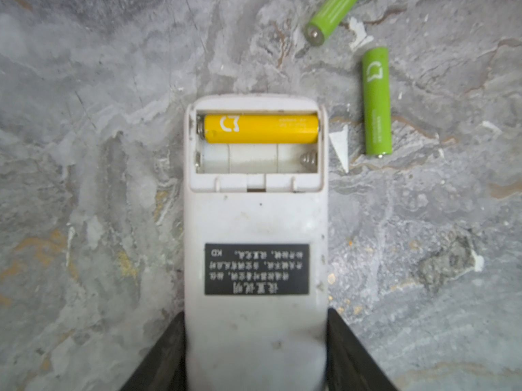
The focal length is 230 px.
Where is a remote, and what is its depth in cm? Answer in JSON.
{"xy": [255, 222], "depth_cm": 8.1}
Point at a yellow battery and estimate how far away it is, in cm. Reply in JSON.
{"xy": [261, 127], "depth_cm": 8.4}
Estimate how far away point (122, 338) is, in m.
0.095
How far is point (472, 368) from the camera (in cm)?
12.0
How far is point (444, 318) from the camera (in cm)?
11.7
